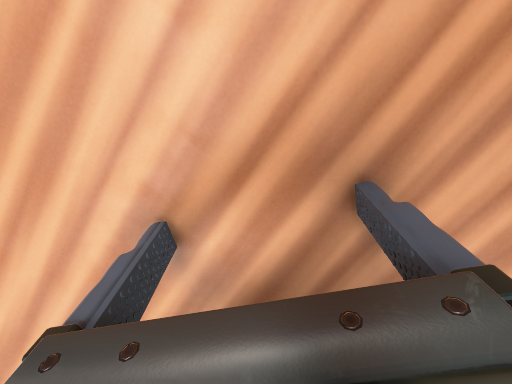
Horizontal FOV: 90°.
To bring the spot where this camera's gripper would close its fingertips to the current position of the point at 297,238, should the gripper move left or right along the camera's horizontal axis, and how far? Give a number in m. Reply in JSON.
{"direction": "right", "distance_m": 0.023}

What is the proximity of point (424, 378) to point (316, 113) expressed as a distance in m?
0.113

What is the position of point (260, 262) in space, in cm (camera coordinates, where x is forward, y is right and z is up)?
(16.5, 0.3, -4.6)

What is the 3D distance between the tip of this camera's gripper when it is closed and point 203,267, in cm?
5.3

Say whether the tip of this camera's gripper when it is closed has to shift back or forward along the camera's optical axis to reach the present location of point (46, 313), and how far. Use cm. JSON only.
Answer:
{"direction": "forward", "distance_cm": 3.6}

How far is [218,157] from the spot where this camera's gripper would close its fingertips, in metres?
0.043

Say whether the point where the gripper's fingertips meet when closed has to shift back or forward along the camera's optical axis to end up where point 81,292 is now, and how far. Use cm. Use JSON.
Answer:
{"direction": "forward", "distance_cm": 2.7}

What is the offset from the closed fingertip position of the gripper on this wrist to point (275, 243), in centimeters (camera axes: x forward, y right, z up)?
(0.8, 1.0, -1.7)

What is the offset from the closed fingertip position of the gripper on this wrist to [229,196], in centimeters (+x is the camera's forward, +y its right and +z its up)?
(-0.3, -1.8, 1.2)

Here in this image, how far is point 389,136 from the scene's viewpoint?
5.25 inches

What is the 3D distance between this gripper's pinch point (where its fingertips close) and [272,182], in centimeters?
2.3

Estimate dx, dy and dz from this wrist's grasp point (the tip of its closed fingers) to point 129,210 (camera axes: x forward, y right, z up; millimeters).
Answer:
(2, -79, 4)

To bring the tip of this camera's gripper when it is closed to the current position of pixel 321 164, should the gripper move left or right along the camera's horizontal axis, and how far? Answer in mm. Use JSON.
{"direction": "right", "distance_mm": 33}

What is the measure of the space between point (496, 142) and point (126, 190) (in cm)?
20.3

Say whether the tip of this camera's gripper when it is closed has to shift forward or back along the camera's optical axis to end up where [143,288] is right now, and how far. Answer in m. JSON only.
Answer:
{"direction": "back", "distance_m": 0.033}

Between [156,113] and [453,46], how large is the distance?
0.145 meters

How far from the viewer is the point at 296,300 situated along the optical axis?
0.062 metres

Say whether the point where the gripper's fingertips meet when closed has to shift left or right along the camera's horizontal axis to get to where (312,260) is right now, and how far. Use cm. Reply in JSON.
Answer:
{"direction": "right", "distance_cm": 3.4}

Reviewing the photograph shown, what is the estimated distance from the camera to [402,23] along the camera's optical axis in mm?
115

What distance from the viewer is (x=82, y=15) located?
117 millimetres
